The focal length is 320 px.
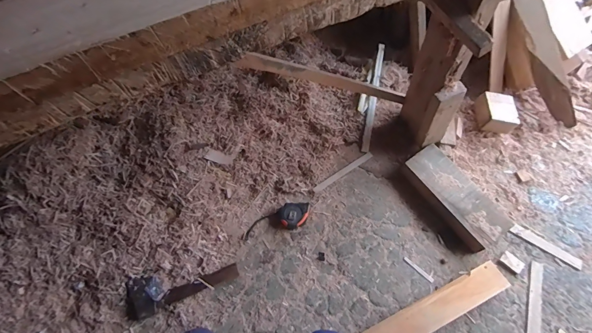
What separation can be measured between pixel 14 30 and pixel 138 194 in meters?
0.573

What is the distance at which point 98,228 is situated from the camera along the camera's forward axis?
84.0 centimetres

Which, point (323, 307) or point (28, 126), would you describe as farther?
point (323, 307)

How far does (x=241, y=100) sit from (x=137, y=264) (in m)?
0.549

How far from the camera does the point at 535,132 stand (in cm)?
101.0

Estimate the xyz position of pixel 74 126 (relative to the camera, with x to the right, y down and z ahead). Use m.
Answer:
(-0.573, -0.103, 0.820)

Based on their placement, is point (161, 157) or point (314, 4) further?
point (161, 157)

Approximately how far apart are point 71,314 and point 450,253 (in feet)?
3.356

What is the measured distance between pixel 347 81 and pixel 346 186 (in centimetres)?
32.5

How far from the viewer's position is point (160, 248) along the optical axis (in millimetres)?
858

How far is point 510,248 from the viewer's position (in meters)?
0.868

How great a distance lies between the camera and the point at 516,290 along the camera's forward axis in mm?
815

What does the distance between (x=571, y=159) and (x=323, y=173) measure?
765 mm

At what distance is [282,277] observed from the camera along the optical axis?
866 millimetres

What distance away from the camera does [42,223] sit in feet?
2.669

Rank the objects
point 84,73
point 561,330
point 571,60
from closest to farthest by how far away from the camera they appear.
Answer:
1. point 84,73
2. point 561,330
3. point 571,60

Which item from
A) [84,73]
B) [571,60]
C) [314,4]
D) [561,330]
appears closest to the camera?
[84,73]

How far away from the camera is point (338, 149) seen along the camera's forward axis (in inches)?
40.26

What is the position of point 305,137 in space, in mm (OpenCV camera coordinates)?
(32, -94, 1020)

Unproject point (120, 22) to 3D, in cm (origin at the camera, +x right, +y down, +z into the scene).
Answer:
(-18.9, -15.6, 34.2)

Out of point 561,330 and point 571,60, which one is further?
point 571,60

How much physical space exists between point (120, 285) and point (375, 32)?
1.188 m

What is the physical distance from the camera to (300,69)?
27.15 inches
